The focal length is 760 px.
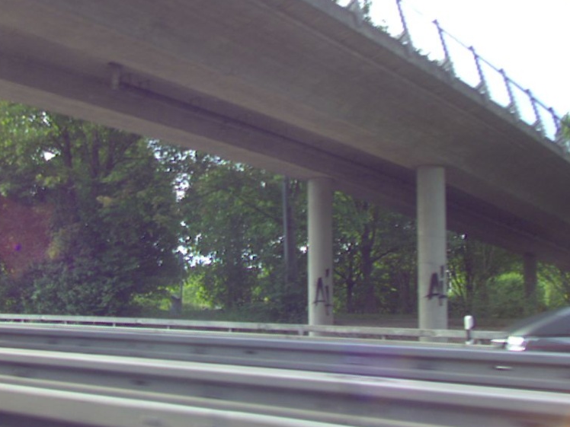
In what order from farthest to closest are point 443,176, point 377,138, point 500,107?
point 443,176
point 500,107
point 377,138

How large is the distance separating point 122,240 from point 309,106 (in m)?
11.6

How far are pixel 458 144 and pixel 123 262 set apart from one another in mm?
10845

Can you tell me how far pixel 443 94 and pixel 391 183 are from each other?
7044 millimetres

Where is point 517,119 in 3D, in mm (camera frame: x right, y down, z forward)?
(4853, -1936, 18520)

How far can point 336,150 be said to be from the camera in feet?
63.8

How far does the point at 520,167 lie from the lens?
21505 mm

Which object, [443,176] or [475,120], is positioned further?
[443,176]

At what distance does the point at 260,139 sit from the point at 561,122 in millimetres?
8545

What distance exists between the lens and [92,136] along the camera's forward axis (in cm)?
2468

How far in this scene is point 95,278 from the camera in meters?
23.8

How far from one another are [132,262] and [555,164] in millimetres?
11984

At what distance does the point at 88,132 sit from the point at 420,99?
1310 centimetres

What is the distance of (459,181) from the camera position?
69.6 ft

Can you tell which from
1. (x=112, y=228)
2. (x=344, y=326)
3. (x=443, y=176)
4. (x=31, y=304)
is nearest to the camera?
(x=443, y=176)

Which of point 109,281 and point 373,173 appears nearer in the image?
point 373,173

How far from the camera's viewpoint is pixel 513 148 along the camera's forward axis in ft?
65.3

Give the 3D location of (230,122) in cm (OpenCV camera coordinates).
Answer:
(-111, -176, 1550)

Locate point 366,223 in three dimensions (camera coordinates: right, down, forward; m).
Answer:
(2.96, 0.42, 31.13)

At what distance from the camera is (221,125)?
16209 mm

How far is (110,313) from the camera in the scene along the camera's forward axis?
79.5 ft

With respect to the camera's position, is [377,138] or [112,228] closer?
[377,138]

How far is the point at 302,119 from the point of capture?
48.8 feet
